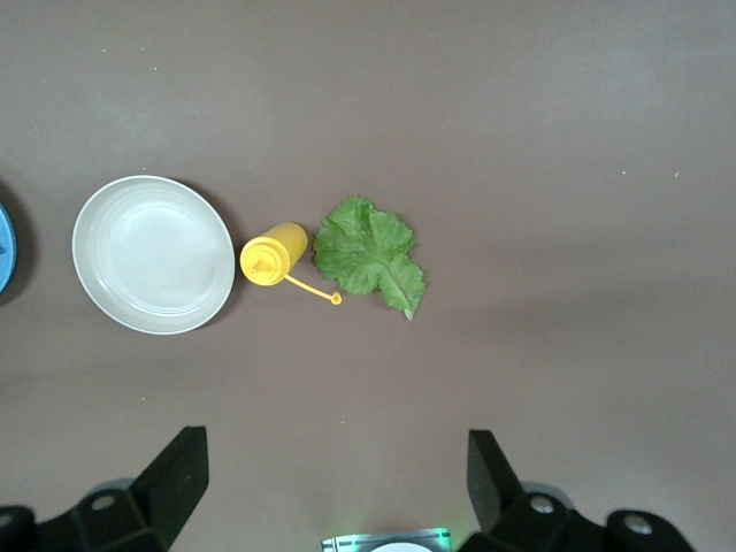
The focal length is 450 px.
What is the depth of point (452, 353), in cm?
59.5
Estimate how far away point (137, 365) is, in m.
0.60
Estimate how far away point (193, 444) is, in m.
0.14
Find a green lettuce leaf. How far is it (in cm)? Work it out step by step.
Location: (361, 244)
Edge pixels: (321, 226), (423, 281)
Size in pixels = √((423 - 321)² + (281 - 226)²) = 116 px
True size ≈ 14.4 cm
Depth = focal length × true size / size in pixels = 450 × 14.4 / 116 = 55.9 cm
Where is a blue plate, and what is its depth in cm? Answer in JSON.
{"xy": [8, 252], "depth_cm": 53.8}
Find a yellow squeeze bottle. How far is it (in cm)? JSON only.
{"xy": [271, 253], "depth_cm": 41.1}
